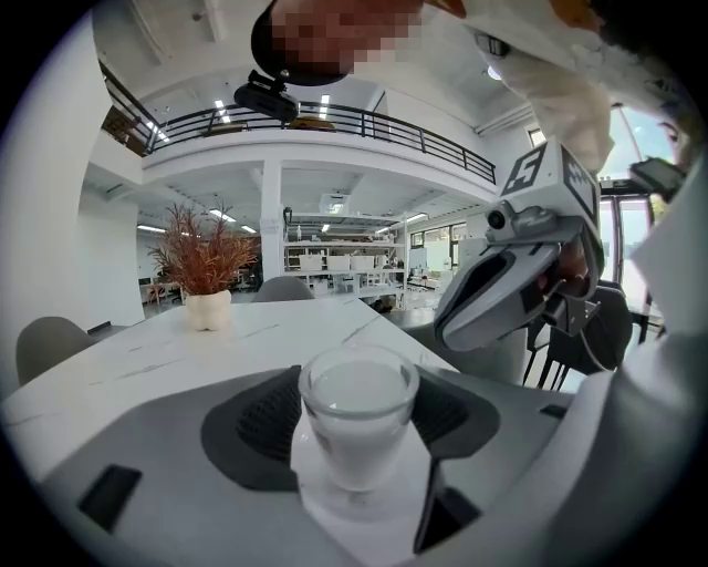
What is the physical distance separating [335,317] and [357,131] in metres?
3.340

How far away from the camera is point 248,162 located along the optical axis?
178.4 cm

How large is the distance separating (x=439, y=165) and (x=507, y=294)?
3.525 m

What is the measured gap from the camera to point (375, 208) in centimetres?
453.5

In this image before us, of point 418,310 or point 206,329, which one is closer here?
point 206,329

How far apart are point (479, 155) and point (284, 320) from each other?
5.668 metres

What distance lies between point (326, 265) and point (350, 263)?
356 mm

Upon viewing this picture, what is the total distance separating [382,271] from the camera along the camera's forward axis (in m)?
2.634

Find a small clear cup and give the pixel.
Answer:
[358, 412]

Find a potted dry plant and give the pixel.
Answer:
[205,270]

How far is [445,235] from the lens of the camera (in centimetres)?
511.8

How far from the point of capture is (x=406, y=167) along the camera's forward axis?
2351mm

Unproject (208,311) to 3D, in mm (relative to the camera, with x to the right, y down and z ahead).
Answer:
(-300, 56, 278)

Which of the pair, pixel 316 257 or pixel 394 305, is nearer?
pixel 316 257

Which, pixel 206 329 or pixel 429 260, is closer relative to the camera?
pixel 206 329

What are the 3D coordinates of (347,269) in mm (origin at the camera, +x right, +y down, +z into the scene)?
(-97, -225, 2483)

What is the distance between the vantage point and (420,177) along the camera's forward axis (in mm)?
2449

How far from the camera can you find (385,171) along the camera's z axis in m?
2.317

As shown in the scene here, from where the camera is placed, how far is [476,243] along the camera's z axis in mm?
3796
